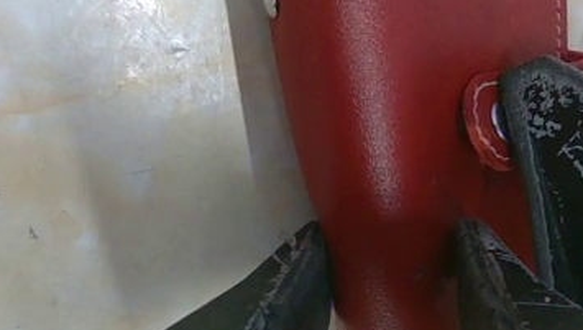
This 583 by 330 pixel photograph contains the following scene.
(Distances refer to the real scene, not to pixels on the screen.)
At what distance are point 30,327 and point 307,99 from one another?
6.2 cm

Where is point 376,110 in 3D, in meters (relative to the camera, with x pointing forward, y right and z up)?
(0.129, 0.016, 0.010)

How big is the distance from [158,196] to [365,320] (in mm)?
49

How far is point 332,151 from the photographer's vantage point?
13.3cm

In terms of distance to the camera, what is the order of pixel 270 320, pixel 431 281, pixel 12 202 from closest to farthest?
pixel 270 320 < pixel 12 202 < pixel 431 281

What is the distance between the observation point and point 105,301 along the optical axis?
135 mm

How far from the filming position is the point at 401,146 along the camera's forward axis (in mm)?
133

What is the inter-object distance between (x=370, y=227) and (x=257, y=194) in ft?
0.079

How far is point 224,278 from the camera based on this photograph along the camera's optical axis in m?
0.147

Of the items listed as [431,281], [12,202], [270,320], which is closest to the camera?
[270,320]

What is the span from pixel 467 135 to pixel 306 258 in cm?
4.5

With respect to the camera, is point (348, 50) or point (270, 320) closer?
point (270, 320)

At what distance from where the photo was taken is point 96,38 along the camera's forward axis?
0.401 ft

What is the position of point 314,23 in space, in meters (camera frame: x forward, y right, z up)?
(0.124, 0.004, 0.025)

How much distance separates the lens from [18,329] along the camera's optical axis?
0.424 ft

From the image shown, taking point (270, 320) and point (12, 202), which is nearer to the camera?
point (270, 320)

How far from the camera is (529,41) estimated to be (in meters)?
0.147

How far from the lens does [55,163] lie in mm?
124

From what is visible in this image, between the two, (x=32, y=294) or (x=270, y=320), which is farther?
(x=32, y=294)

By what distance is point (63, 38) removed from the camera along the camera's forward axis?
0.120m

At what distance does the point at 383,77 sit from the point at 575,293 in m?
0.057

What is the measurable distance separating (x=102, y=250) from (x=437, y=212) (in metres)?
0.064

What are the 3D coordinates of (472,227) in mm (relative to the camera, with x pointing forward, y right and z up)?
(133, 35, -12)
